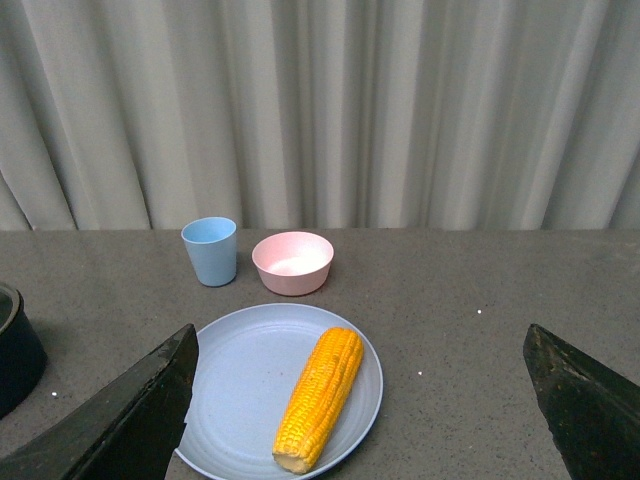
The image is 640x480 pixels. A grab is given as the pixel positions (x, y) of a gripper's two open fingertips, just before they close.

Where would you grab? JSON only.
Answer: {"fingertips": [[182, 262], [244, 252]]}

